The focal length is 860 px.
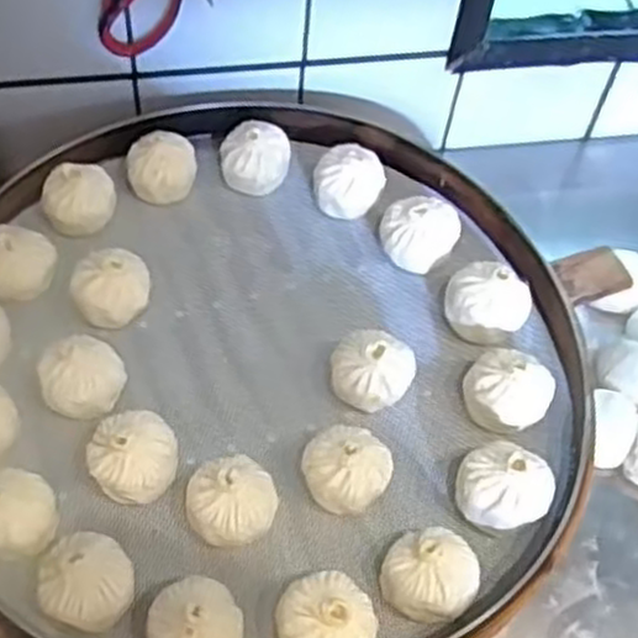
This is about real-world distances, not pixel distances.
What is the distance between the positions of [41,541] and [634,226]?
24.68 inches

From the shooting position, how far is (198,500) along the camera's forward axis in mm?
556

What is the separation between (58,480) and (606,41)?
0.621 metres

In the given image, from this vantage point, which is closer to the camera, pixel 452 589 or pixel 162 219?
pixel 452 589

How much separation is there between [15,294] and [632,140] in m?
0.648

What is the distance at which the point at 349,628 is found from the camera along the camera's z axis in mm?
510

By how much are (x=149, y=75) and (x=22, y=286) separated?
9.23 inches

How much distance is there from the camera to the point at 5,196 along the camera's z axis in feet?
2.346

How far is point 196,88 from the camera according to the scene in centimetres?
80.0

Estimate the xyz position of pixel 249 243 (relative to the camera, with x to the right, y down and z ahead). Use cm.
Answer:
(-6.0, -6.3, 73.5)

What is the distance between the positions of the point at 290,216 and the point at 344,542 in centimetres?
29.2

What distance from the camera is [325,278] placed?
719mm

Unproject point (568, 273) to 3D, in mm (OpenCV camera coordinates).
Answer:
(206, -36, 746)

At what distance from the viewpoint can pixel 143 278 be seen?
66.6 cm

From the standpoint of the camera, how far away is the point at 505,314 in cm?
66.6

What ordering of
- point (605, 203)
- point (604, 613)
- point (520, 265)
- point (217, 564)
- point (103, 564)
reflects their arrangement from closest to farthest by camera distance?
point (103, 564) < point (217, 564) < point (604, 613) < point (520, 265) < point (605, 203)

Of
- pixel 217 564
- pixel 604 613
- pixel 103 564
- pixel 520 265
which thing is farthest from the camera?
pixel 520 265

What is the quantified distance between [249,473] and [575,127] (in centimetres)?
55.0

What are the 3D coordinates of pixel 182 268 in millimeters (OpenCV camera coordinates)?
(-115, -41, 716)

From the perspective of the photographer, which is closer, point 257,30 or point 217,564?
point 217,564

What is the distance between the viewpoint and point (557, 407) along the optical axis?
649 mm

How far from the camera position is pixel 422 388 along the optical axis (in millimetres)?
663

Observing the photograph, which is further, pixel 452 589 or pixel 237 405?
pixel 237 405
